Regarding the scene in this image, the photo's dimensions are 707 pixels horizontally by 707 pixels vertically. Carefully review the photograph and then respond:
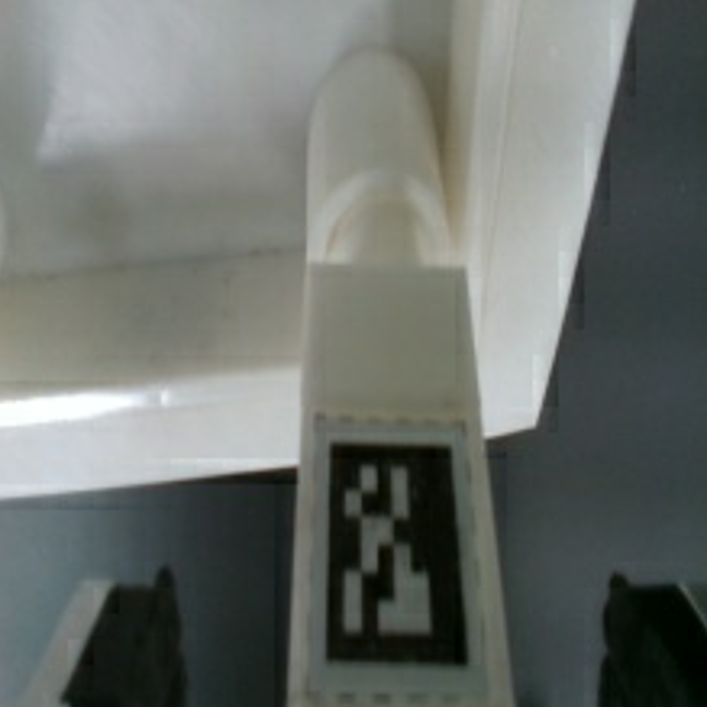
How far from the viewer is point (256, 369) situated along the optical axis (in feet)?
0.433

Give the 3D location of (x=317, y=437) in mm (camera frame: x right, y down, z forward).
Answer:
(-6, 8, 83)

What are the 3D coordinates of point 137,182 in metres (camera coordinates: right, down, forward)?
(-0.057, -0.025, 0.135)

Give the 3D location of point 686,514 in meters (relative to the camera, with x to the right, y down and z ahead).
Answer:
(0.154, 0.042, 0.236)

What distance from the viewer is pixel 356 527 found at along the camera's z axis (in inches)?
3.02

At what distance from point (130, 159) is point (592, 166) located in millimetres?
110

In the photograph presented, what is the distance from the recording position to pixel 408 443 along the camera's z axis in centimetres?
8.3

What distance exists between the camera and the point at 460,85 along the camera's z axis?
0.113m

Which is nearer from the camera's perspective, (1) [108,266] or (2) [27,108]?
(2) [27,108]

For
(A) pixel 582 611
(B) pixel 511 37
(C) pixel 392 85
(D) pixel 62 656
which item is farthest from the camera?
(A) pixel 582 611

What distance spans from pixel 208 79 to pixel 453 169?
0.060 m

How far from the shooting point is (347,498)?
0.256ft

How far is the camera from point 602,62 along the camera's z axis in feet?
0.315

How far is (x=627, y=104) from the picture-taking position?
0.136m

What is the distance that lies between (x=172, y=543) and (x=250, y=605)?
1.88 inches

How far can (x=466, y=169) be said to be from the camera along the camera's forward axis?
109 millimetres

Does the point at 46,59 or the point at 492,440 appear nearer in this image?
the point at 46,59

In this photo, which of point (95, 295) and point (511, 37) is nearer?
point (511, 37)

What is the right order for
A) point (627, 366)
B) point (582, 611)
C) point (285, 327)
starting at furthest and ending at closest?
point (582, 611), point (627, 366), point (285, 327)

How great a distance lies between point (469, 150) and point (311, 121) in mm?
40

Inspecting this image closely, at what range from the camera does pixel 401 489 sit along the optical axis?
0.263 feet

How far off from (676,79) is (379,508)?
0.111 metres

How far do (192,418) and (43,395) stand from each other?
3.7cm
